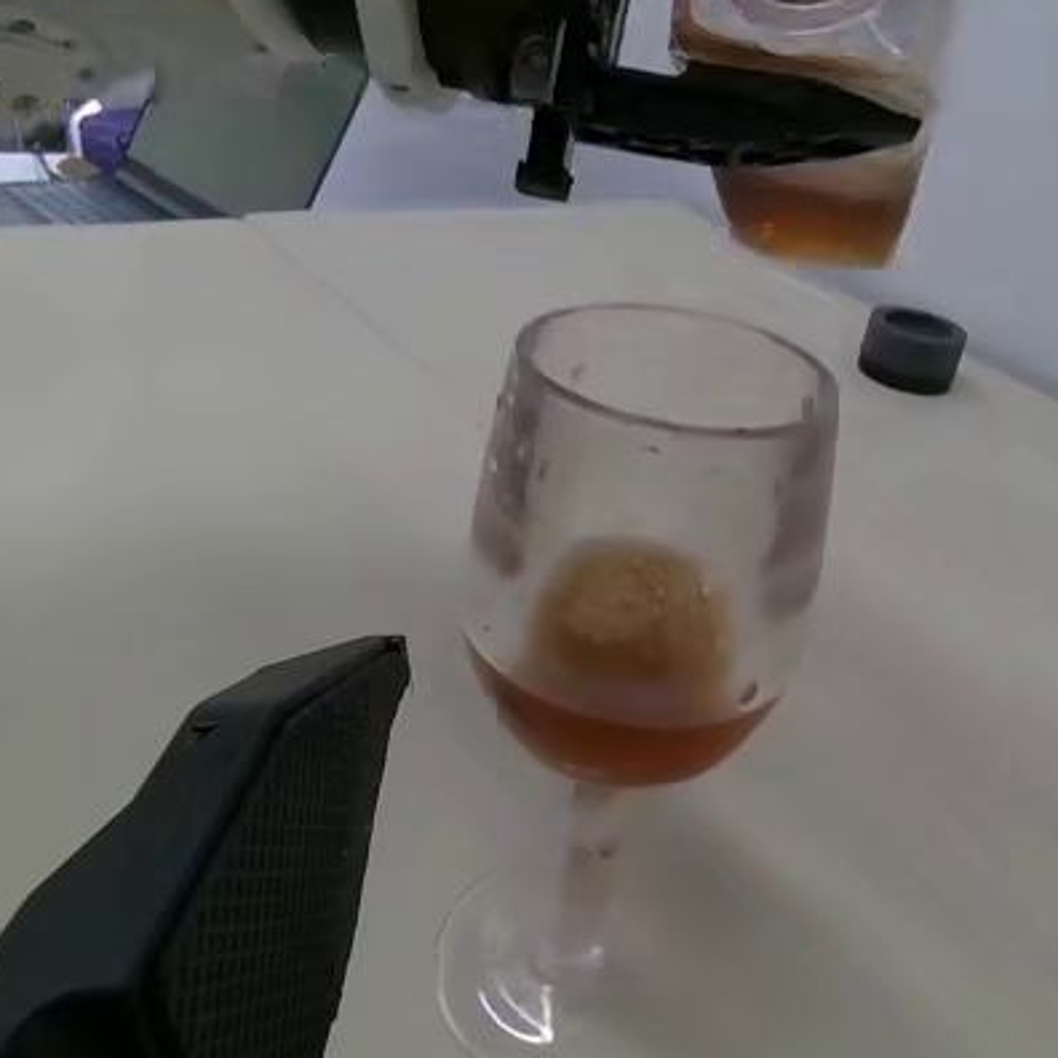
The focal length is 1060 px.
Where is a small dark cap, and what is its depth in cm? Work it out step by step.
Pixel: (909, 345)
Opposite edges: (863, 335), (957, 366)
Span in pixels = √((957 − 863)² + (366 − 335)²) = 99 px
True span ≈ 6.1 cm
Depth = focal length × true span ÷ span in pixels = 1060 × 6.1 ÷ 99 = 65.3 cm
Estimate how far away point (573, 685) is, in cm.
18.9
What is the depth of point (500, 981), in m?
0.272
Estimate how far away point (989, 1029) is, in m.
0.288
